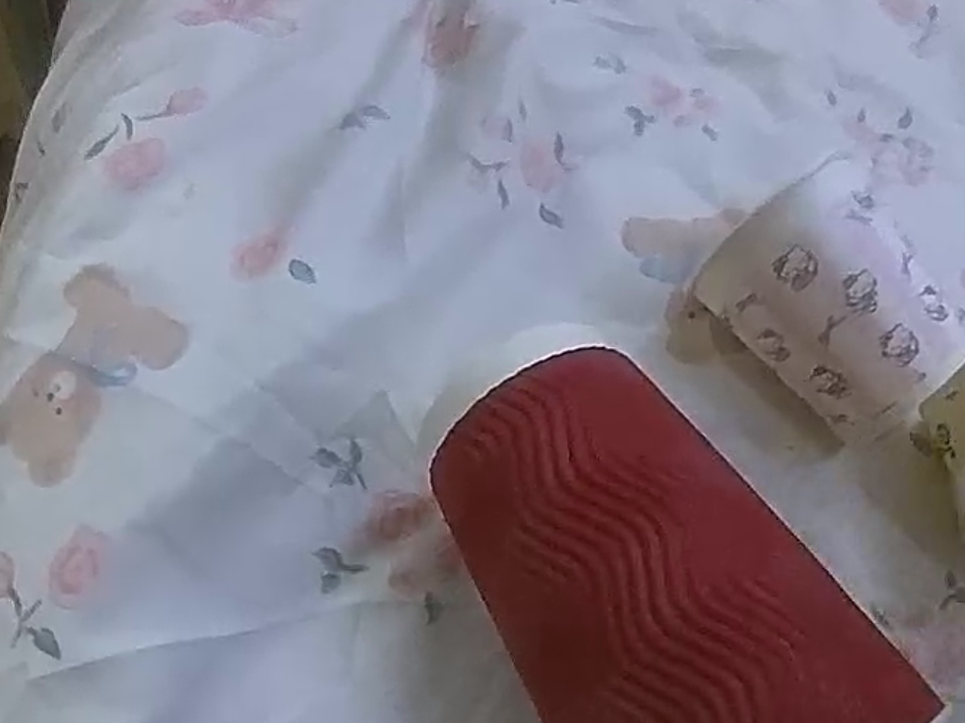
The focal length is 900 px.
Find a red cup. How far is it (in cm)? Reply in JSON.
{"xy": [720, 706], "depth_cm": 16.5}
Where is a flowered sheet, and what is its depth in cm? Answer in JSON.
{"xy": [453, 10], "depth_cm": 30.6}
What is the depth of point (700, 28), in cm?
33.5
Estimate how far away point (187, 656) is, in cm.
20.6
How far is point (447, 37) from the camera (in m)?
0.299
